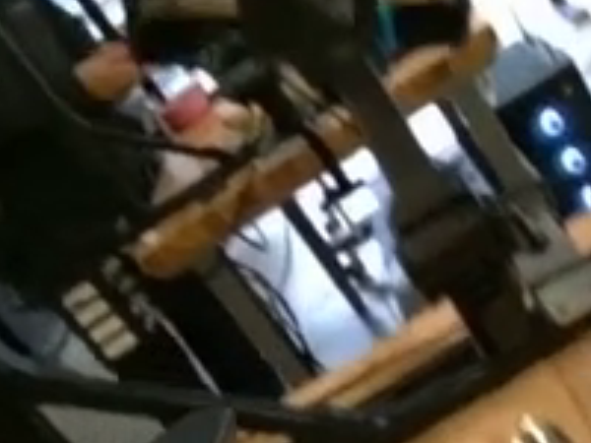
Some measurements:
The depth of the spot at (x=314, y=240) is 10 ft.
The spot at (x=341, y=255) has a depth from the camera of 10 ft.
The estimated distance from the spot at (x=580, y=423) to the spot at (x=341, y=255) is 8 ft.
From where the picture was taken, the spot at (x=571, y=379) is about 2 ft away.
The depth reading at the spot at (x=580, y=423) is 2 ft.
